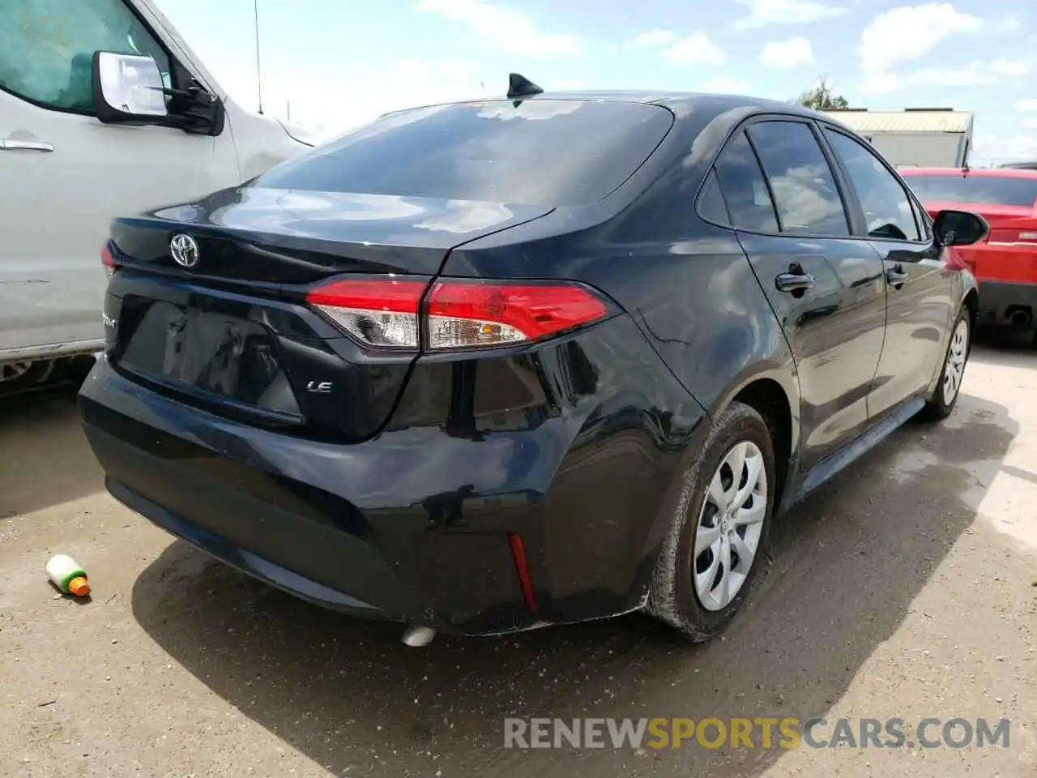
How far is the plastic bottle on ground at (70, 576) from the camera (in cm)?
264.8
